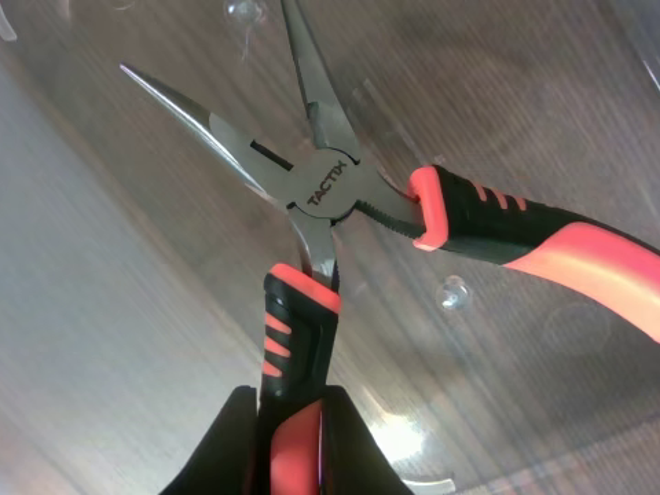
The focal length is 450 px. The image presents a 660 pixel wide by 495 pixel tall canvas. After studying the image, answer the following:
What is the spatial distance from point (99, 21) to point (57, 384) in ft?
0.538

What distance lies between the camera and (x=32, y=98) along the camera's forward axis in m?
0.157

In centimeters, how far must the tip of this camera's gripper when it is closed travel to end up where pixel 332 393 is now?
1.3

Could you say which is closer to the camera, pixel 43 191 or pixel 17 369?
pixel 43 191

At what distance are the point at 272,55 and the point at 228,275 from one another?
8.2 centimetres

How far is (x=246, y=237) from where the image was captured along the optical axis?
16.8 centimetres

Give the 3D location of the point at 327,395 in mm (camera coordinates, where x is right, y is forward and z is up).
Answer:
(-1, 88, -29)

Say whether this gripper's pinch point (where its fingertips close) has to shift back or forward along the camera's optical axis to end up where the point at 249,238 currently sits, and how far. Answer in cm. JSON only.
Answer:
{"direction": "forward", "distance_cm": 7.3}

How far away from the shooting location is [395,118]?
0.150 metres

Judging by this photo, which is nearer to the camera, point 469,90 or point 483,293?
point 469,90

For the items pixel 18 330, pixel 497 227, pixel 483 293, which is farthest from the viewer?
pixel 18 330

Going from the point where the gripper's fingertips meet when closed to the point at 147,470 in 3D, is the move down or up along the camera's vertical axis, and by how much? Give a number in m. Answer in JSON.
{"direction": "down", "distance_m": 0.077}

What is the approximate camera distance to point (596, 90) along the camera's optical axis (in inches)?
5.57

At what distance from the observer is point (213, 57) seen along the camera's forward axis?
0.484 feet

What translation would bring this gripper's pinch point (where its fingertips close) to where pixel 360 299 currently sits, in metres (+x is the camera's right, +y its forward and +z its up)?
(0.021, 0.077, 0.015)

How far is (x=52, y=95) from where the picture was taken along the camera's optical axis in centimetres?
15.6

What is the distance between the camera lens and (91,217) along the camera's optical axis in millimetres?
171

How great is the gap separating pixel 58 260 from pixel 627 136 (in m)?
0.213

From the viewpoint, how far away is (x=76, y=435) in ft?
0.695

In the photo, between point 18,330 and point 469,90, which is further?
point 18,330

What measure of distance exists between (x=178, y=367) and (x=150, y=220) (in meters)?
0.067

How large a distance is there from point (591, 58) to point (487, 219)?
82 millimetres

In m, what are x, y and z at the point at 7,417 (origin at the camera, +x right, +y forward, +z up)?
(-0.167, 0.213, -0.088)

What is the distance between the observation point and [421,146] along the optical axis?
0.152 m

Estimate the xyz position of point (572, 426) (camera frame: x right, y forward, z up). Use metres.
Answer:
(0.092, 0.180, -0.069)

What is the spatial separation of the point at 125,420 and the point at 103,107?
14.4 cm

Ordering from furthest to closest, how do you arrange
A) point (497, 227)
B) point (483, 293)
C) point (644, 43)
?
1. point (483, 293)
2. point (644, 43)
3. point (497, 227)
